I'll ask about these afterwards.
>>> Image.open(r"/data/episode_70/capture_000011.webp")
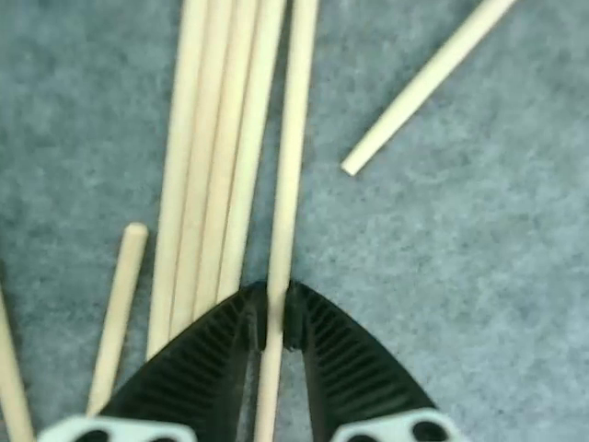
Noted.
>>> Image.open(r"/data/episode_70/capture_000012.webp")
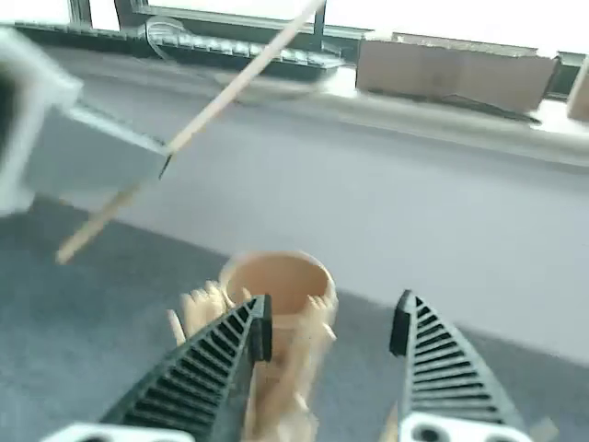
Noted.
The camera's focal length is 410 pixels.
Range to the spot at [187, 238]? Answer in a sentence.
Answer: In this image, the depth of the spot at [187, 238] is roughly 63.5 centimetres.
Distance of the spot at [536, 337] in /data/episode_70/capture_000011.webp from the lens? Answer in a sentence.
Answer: Looking through the camera, the spot at [536, 337] in /data/episode_70/capture_000011.webp is about 13.4 centimetres away.
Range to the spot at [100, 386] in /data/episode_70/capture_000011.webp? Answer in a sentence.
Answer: The spot at [100, 386] in /data/episode_70/capture_000011.webp has a depth from the camera of 13.3 centimetres.
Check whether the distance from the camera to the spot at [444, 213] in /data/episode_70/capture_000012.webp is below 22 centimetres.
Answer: No.
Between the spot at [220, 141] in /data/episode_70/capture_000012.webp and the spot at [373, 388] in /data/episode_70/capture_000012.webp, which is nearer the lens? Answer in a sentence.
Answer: Measured from the camera, the closer of the spot at [373, 388] in /data/episode_70/capture_000012.webp and the spot at [220, 141] in /data/episode_70/capture_000012.webp is the spot at [373, 388] in /data/episode_70/capture_000012.webp.
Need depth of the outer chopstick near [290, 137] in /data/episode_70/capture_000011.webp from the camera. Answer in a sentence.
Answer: Seen from the camera, the outer chopstick near [290, 137] in /data/episode_70/capture_000011.webp lies at a depth of 11.0 centimetres.
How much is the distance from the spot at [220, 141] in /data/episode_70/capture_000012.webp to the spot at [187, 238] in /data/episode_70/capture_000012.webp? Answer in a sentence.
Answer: A straight line from the spot at [220, 141] in /data/episode_70/capture_000012.webp to the spot at [187, 238] in /data/episode_70/capture_000012.webp would be 17.2 centimetres long.
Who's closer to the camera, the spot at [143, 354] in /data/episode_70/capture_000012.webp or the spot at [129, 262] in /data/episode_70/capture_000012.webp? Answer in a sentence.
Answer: For the spot at [143, 354] in /data/episode_70/capture_000012.webp versus the spot at [129, 262] in /data/episode_70/capture_000012.webp, closer to the camera is the spot at [143, 354] in /data/episode_70/capture_000012.webp.
